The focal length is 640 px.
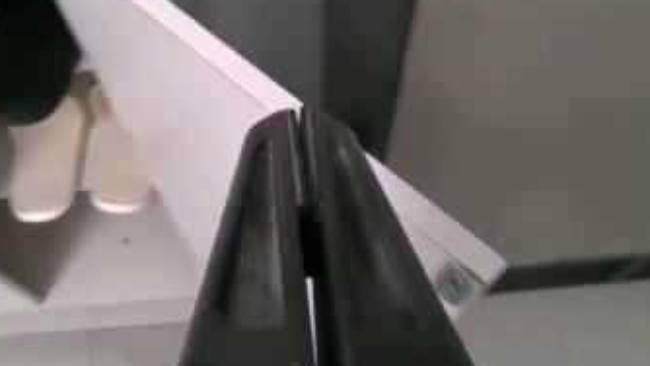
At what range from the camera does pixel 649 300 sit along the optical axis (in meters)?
1.168

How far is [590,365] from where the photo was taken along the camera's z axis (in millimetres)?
1128

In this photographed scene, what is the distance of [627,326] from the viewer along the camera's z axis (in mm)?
1153

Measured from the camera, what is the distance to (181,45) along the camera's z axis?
0.258 m

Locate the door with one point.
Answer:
(216, 109)

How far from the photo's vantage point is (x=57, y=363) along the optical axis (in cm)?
107.6
